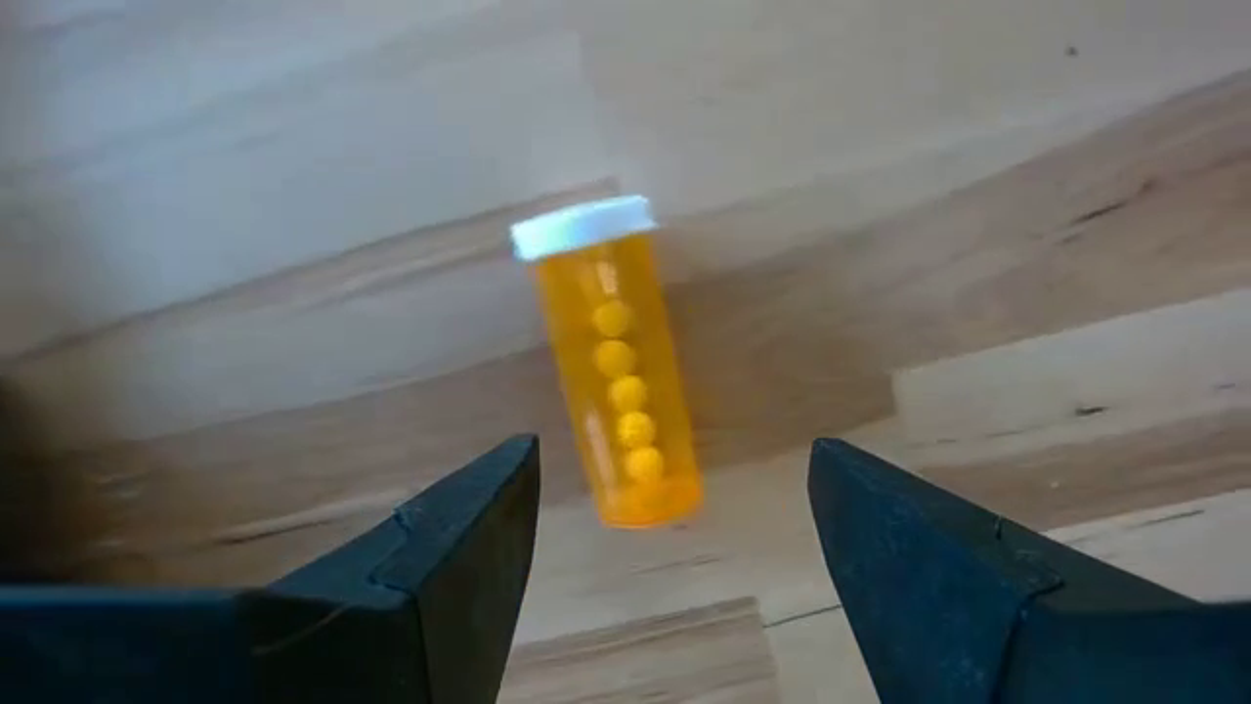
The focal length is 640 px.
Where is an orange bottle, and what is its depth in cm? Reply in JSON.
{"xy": [583, 243], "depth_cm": 11.9}
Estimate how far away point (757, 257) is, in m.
0.145
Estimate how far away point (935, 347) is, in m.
0.144
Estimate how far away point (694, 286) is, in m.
0.146
